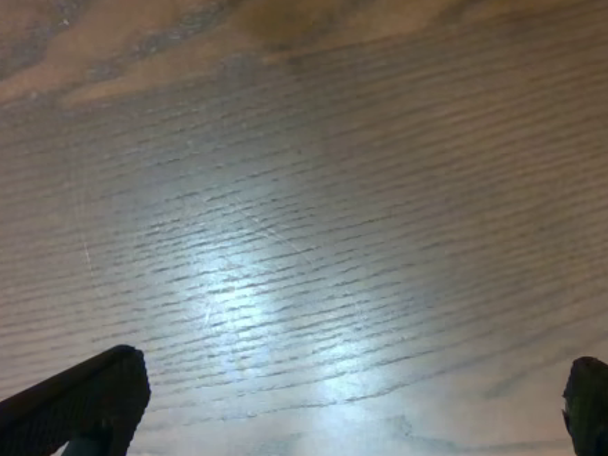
From the camera, how far is the point at (278, 35)? I need it in mm. Digits only. -> 163
From the camera, how far is the point at (463, 332)? I need it in mm. Digits only. -> 207
From the camera, how far is the point at (459, 333)? I need it in mm. Digits only. -> 207
From the camera, how far is the point at (292, 43)? I need it in mm. Digits only. -> 164
